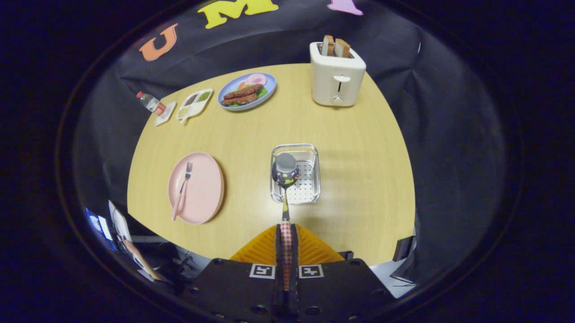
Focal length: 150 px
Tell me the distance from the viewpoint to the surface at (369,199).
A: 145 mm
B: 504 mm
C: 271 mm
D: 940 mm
C
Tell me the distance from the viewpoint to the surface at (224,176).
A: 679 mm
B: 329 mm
B
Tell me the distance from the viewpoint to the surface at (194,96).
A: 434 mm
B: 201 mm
A
